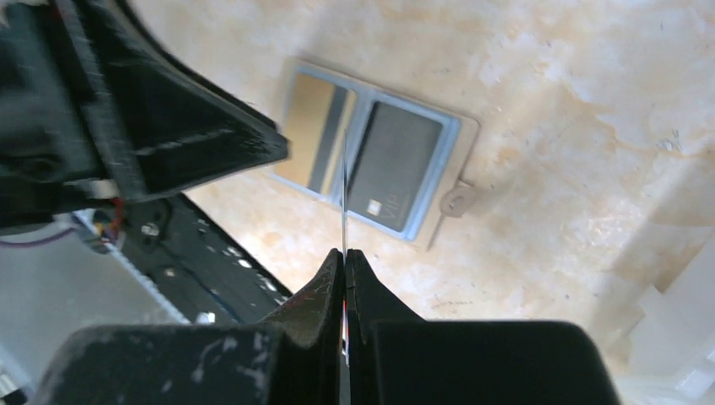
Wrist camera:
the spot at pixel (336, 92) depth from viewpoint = 28 centimetres.
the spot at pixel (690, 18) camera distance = 19 centimetres.
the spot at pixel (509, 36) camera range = 23 centimetres.
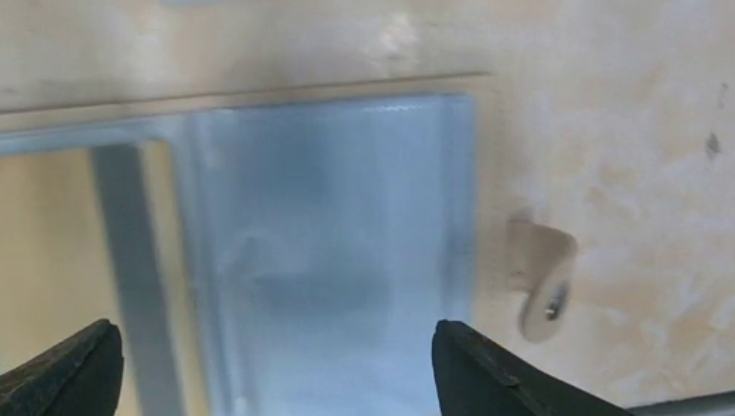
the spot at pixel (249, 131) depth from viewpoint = 17 centimetres.
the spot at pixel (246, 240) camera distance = 17 centimetres.
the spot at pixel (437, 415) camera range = 20 centimetres.
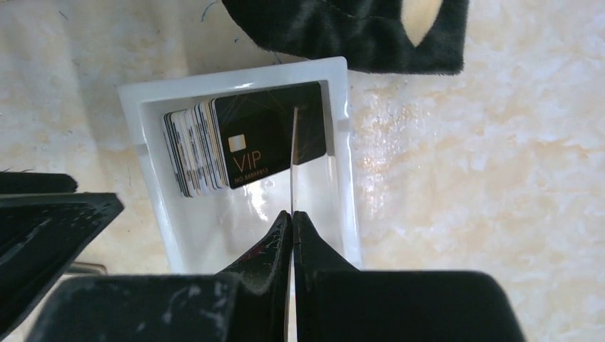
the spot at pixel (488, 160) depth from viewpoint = 25 centimetres.
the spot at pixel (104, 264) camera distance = 28 centimetres.
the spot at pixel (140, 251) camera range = 28 centimetres.
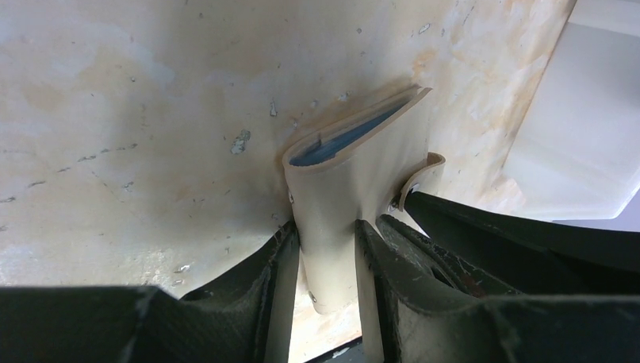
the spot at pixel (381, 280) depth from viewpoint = 8 centimetres.
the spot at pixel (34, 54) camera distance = 7 centimetres.
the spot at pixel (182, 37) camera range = 9 centimetres.
